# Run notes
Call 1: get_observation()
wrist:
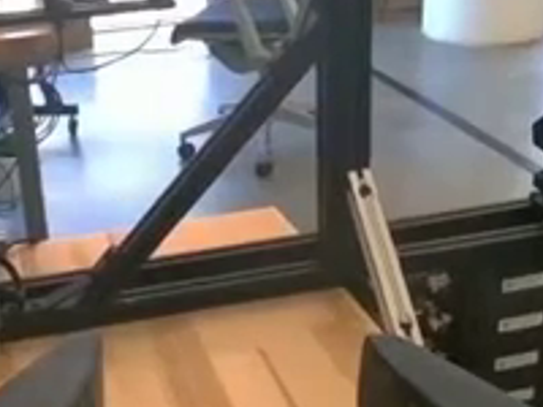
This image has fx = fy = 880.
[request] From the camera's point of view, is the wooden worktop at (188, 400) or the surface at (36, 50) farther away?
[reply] The surface at (36, 50)
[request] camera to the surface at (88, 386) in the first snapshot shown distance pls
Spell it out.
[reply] Three inches
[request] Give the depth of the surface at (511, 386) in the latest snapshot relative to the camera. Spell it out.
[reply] Thirty-four inches
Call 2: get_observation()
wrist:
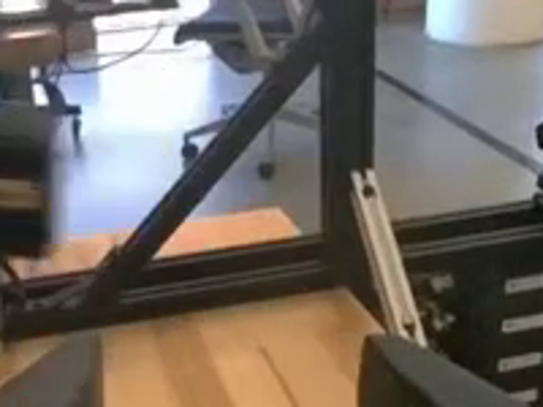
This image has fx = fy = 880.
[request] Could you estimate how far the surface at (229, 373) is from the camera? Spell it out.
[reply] Twenty-six inches
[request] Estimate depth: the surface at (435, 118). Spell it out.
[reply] One hundred fifty-two inches
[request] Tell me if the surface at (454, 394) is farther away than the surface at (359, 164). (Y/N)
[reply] N
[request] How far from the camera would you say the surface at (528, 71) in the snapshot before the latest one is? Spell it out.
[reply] One hundred seventy-four inches
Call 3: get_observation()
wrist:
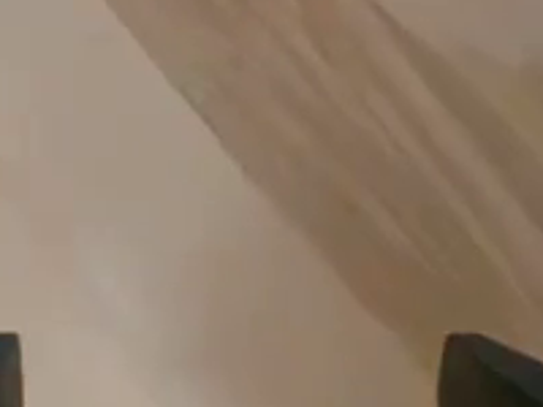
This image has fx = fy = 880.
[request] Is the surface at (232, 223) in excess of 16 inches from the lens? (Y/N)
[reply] N
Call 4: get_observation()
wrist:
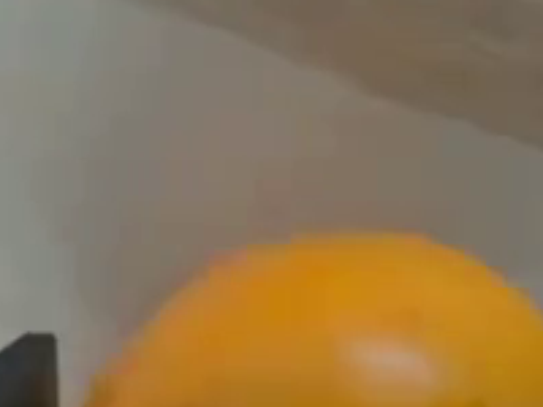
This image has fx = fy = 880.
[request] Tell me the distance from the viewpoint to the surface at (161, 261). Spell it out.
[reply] Four inches
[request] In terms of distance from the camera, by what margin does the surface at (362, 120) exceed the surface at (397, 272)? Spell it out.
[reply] One inch
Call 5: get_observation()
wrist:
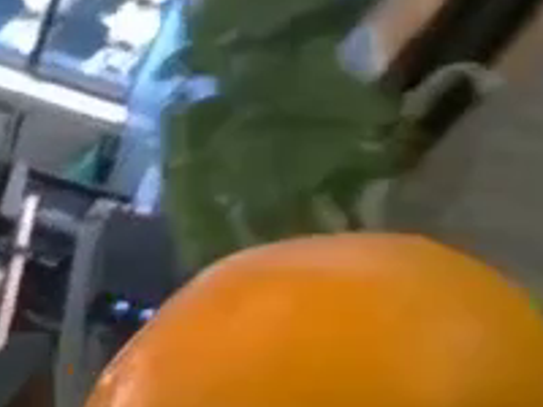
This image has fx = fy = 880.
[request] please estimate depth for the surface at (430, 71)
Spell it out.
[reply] Twenty-seven inches
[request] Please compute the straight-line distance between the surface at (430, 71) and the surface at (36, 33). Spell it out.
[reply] One hundred seventy-eight inches
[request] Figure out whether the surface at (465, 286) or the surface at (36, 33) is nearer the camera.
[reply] The surface at (465, 286)
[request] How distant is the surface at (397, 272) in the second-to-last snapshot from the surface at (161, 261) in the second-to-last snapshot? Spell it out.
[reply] Two inches
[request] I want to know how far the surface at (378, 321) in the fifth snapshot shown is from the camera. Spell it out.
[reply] Three inches
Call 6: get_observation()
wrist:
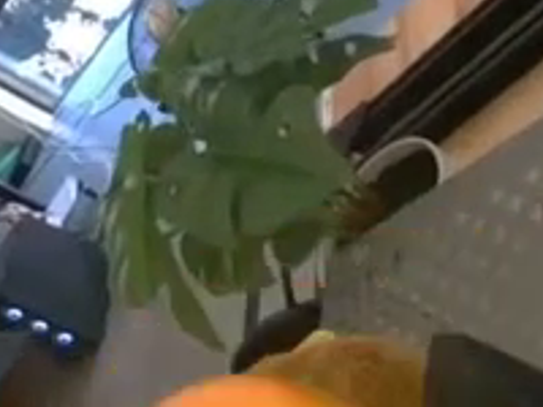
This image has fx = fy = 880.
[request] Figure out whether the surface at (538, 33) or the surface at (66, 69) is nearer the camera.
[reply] The surface at (538, 33)
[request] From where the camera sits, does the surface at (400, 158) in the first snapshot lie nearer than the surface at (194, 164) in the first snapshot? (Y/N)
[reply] N
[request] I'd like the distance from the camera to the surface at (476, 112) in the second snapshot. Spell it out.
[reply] One hundred fifty-four inches
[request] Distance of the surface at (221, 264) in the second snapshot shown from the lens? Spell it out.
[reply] Thirty-one inches
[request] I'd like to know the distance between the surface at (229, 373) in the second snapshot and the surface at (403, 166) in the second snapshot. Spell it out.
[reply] One hundred seven inches
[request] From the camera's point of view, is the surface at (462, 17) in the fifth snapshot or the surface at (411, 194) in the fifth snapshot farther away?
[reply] The surface at (462, 17) in the fifth snapshot
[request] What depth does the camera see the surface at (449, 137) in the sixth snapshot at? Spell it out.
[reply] Twenty-four inches
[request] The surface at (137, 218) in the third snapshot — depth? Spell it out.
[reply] Eight inches
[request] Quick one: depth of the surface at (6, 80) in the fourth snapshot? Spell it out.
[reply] Four inches
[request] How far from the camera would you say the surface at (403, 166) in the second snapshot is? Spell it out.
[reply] One hundred thirty-one inches
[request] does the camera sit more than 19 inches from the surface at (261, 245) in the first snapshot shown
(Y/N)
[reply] Y
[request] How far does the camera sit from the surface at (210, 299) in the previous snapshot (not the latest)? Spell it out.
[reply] Three inches
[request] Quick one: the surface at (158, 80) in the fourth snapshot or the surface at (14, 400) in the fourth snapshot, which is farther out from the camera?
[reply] The surface at (158, 80) in the fourth snapshot
